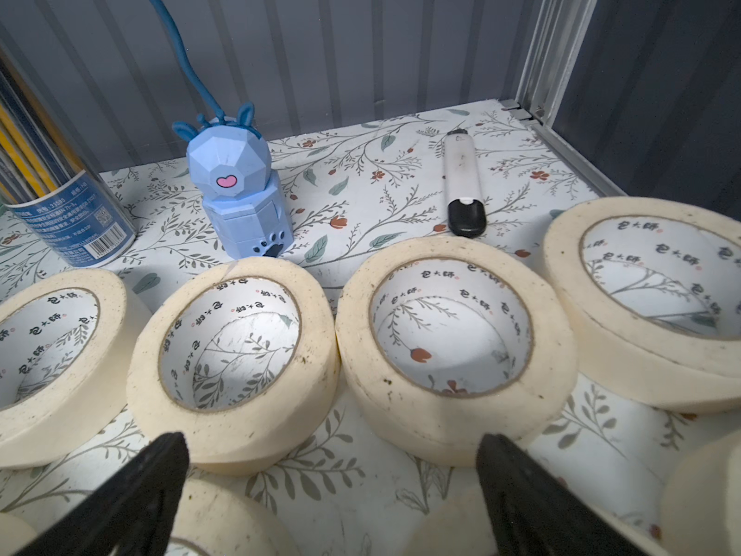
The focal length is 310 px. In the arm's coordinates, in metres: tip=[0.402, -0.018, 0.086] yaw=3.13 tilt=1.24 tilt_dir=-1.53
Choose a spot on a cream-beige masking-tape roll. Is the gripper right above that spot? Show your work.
Cream-beige masking-tape roll: pixel (32, 398)
Spot straight below the gripper: (356, 505)
Gap right in the picture: about -0.173 m
Gap up in the picture: about 0.041 m
Picture right, in the arm's axes = (cos(yaw), sin(yaw)) = (cos(3.13), sin(3.13)) = (-1.000, 0.012)
Picture up, in the arm's axes = (-sin(yaw), cos(yaw)) = (-0.012, -1.000)
Move = gap right * picture right + gap up * picture up = -0.173 * (-1.000, 0.012) + 0.041 * (-0.012, -1.000) = (0.173, -0.043) m
Target = tip + move = (0.402, -0.018) + (0.173, -0.043) = (0.575, -0.061) m
Length of the move = sqrt(0.173^2 + (-0.043)^2) = 0.178 m
Lined up (within 0.02 m)? 0.178 >= 0.02, so no
